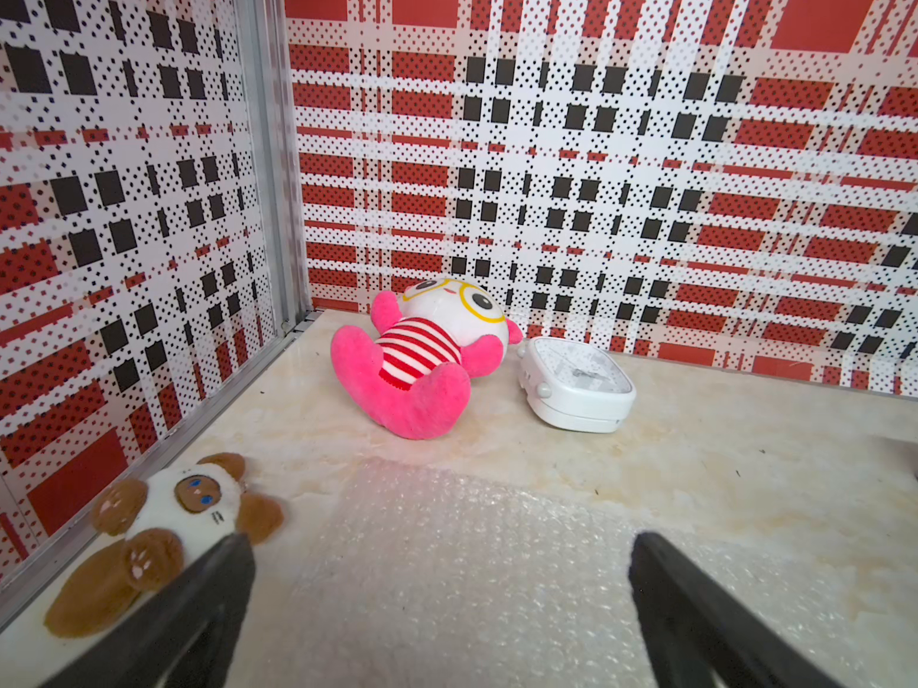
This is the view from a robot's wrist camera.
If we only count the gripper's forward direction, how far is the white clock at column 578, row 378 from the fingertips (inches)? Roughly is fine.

approx. 9 in

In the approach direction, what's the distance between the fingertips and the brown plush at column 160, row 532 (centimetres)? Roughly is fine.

approx. 8 cm

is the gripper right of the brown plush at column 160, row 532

yes

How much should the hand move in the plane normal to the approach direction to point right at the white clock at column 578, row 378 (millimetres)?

right 122 mm, down 105 mm

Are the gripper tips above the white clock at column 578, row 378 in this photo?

no

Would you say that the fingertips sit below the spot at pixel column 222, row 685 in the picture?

no

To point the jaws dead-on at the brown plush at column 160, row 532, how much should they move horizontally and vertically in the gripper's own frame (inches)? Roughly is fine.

left 6 in, down 4 in

